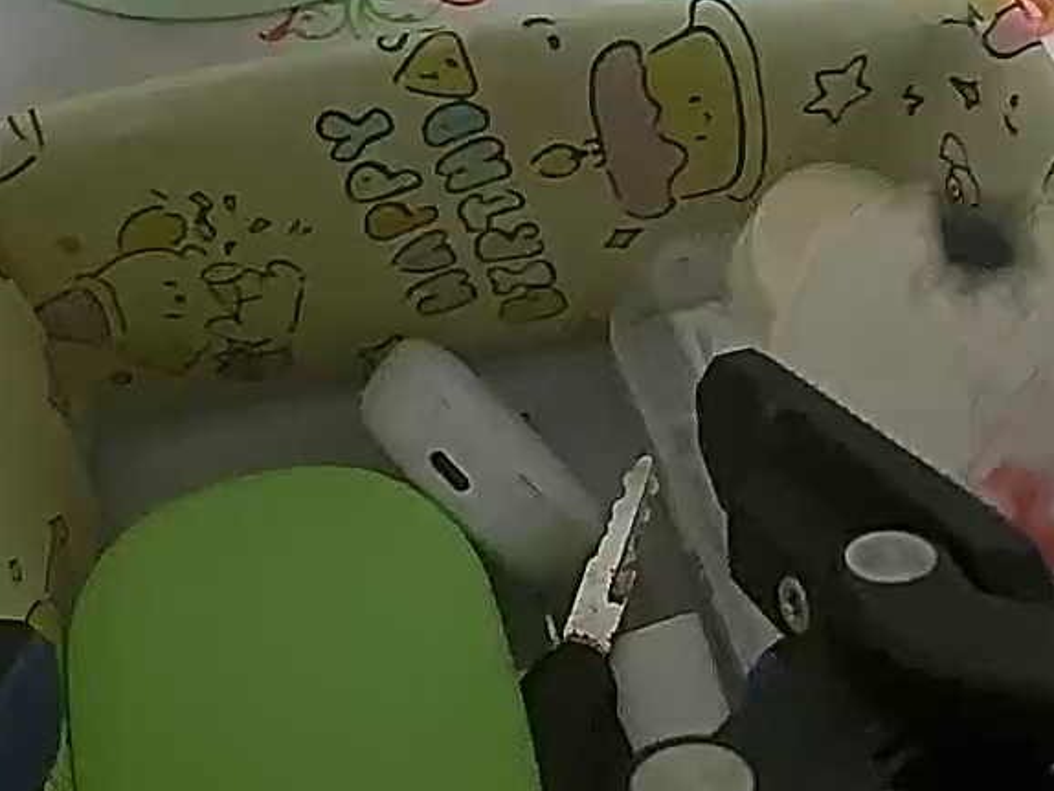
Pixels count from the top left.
Please report the distance between the lens and the cream cartoon-print storage box at column 309, row 197. Give it in cm. Just the number. -> 18.4
Give a pixel on the green rounded case, and its distance along the optical axis in cm. -> column 296, row 738, 17.0 cm
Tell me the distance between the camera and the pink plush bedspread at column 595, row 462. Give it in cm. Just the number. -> not in this picture
